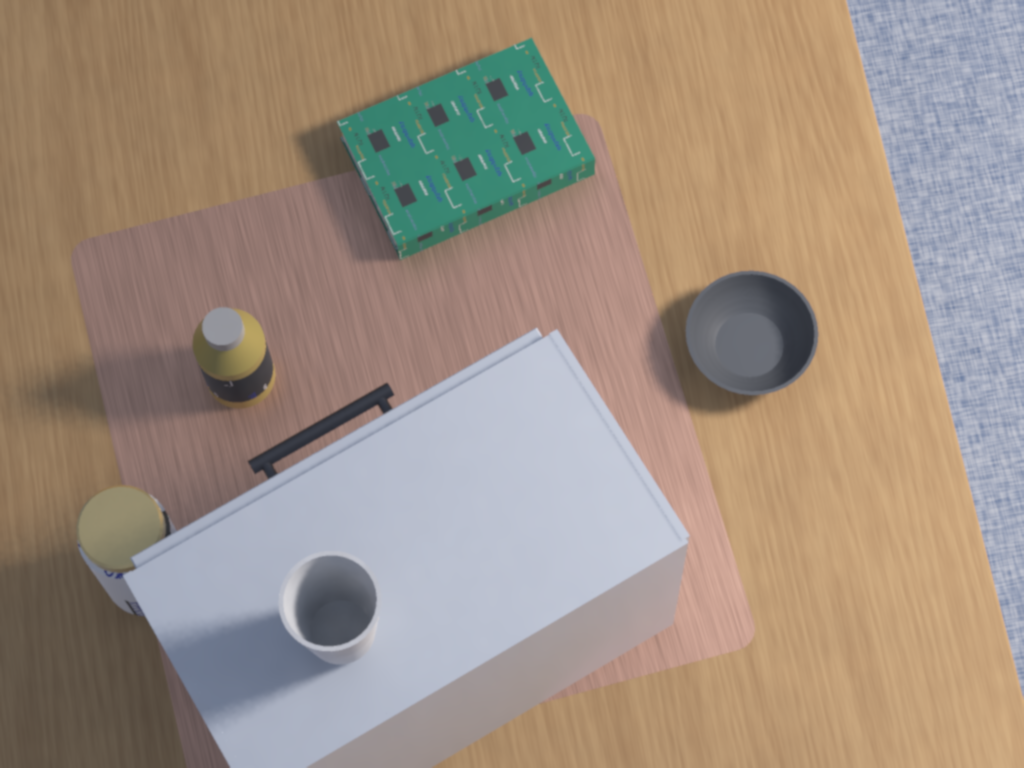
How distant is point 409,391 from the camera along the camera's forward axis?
195.2 cm

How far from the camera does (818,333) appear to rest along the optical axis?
1962mm

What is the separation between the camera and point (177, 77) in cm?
204.4

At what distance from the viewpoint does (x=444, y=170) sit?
6.488 ft

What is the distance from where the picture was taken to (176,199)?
200.9 cm

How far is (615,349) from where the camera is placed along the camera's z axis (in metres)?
1.96

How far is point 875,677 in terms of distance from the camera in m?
1.87

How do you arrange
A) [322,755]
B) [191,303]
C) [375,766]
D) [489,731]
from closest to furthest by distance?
[322,755], [375,766], [489,731], [191,303]

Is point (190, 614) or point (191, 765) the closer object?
point (190, 614)

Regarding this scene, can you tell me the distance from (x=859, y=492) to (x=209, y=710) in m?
0.56

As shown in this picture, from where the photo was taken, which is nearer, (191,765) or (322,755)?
(322,755)

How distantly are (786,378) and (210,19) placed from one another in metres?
0.56

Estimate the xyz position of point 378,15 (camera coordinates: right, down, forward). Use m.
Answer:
(-0.110, -0.304, 2.059)

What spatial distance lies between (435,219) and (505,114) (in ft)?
0.35

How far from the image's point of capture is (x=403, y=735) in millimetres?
1703

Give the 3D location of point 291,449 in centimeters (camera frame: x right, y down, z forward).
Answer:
(-15.5, 4.6, 175.2)

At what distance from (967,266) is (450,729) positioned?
1.20 metres
